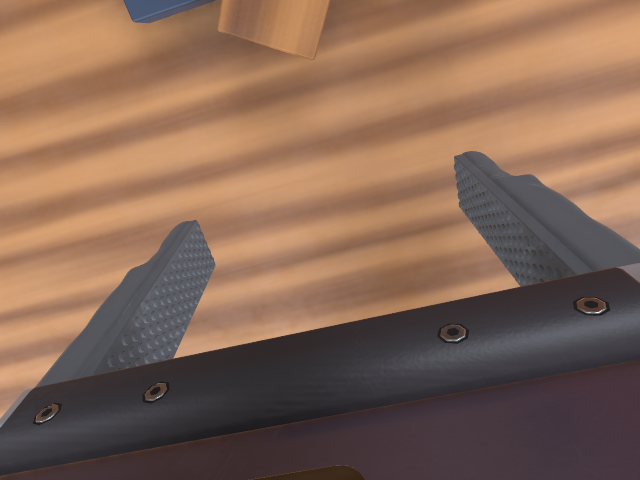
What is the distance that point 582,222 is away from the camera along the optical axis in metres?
0.10

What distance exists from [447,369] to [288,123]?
0.32 metres

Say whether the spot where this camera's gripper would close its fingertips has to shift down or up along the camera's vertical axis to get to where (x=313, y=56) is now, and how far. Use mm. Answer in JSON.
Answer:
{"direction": "up", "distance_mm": 99}

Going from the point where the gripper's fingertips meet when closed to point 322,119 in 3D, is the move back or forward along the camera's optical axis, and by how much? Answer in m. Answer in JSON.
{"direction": "forward", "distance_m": 0.167}

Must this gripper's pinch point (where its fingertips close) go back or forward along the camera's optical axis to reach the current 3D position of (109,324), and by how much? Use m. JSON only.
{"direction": "back", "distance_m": 0.065}

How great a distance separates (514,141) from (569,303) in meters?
0.34

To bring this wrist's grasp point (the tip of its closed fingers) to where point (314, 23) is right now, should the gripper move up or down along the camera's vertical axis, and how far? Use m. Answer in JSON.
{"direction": "up", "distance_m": 0.115}

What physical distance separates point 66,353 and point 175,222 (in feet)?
0.94

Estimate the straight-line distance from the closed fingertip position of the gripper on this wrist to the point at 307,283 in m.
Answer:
0.24

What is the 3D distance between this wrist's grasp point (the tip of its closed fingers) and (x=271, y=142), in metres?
0.19

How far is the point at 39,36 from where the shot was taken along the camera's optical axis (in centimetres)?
32.2

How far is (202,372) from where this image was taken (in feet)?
0.24

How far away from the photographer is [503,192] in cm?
13.2

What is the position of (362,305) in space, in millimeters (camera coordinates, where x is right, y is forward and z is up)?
(43, 433, -66)

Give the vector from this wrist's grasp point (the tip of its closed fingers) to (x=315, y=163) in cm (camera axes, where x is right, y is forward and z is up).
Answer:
(-0.7, 18.3, 5.4)

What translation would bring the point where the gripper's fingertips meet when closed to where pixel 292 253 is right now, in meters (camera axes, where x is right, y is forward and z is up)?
(-0.029, 0.220, -0.024)

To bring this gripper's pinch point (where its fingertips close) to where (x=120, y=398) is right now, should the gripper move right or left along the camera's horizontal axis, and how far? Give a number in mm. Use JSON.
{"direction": "left", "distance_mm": 38}

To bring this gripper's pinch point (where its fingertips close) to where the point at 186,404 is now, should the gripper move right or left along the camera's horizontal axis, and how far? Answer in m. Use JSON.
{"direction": "left", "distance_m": 0.025}

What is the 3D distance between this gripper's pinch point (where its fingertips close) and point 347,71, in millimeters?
194

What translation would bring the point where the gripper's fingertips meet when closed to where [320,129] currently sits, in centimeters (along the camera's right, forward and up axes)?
(-0.3, 17.0, 8.0)
